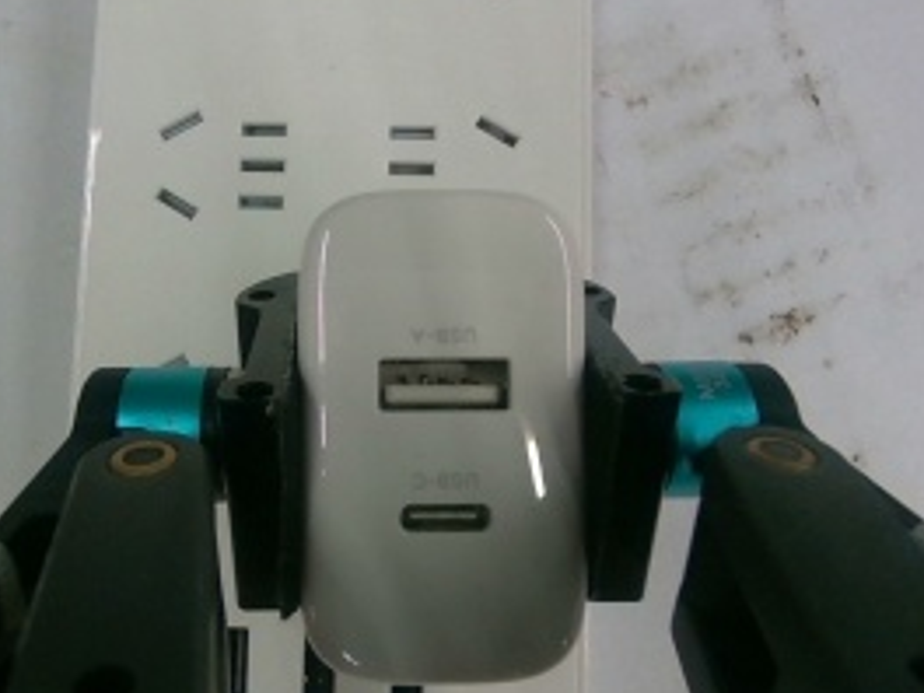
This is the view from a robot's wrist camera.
In terms of depth, which comes first from the camera: the charger or the strip? -> the charger
Can the hand, opened 0.017 meters, get around the charger? (Y/N) -> N
Not the pixel distance, the real one: how far is the charger seen at (446, 435) from the strip seen at (145, 64)? -> roughly 0.086 meters
Determine the length of the charger. -> roughly 0.060 meters
